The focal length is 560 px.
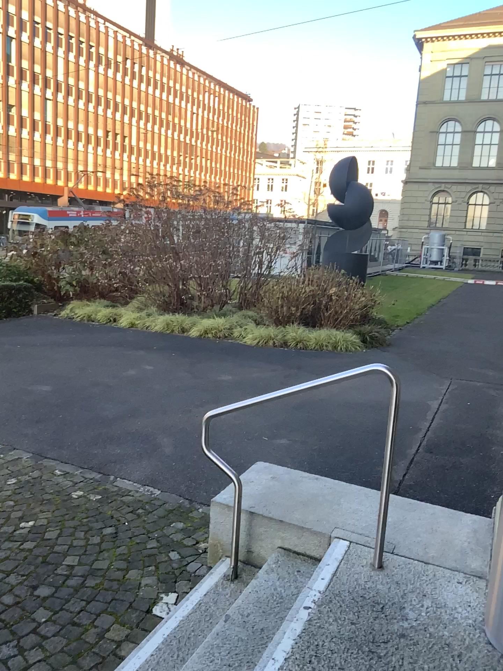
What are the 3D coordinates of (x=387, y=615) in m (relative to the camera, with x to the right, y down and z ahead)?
(0.58, 1.21, 2.34)

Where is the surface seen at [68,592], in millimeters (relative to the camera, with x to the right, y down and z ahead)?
(-975, 1411, 2980)

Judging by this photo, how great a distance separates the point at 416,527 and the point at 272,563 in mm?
831

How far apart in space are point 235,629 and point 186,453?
100.0 inches

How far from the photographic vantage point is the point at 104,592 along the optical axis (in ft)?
9.82

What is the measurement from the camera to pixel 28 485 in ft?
13.7

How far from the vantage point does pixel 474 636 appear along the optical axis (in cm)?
223

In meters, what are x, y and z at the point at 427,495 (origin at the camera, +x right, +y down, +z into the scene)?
(1.41, 1.33, 4.45)

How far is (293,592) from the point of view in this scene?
263 centimetres

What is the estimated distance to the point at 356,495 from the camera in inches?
134

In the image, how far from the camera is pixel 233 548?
3.10m

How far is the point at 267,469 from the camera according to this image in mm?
3703

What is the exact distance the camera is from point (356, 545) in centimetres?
286

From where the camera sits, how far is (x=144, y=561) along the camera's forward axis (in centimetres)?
329
